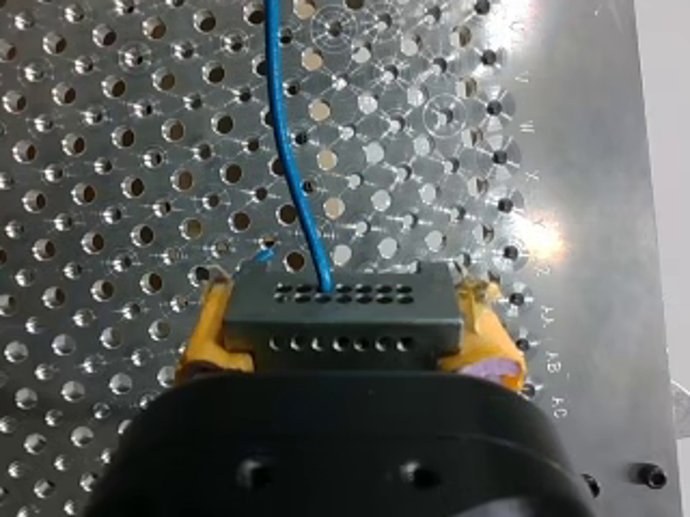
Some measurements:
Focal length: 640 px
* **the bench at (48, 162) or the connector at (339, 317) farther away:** The bench.
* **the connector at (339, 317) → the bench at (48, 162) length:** 19.6cm.
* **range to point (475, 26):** 26.4cm.
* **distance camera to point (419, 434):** 7.8cm.
